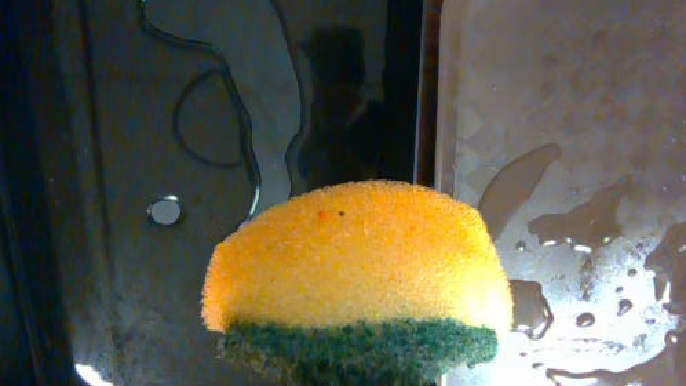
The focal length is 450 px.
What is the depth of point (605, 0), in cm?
19.7
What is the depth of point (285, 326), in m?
0.074
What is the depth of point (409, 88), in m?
0.202
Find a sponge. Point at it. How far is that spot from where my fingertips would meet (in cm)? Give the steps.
Where the fingertips would meet: at (359, 335), depth: about 9.5 cm
Sponge: at (356, 301), depth: about 7.4 cm
Forward = object depth - fingertip depth = 7.4 - 9.5 = -2.1 cm
Right of the fingertips: about 0.0 cm
Down from the fingertips: about -1.3 cm
Total distance = sqrt(forward^2 + right^2 + down^2) = sqrt((-2.1)^2 + 0.0^2 + (-1.3)^2) = 2.5 cm
